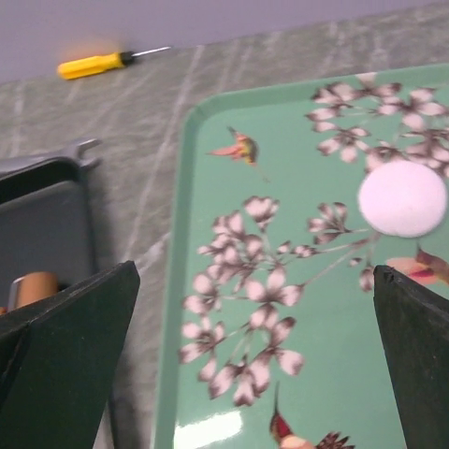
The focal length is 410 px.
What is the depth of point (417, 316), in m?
0.103
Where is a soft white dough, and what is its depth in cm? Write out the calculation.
Pixel: (401, 189)
Endpoints: (358, 199), (447, 199)
Span in the image = 447 - 358 = 89 px
Physical span ≈ 7.4 cm
Depth = focal length · physical span / span in the image = 410 · 7.4 / 89 = 34.1 cm
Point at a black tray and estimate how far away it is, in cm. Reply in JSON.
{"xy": [5, 229], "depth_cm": 41.8}
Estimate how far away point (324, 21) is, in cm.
48.3
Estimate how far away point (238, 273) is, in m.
0.350
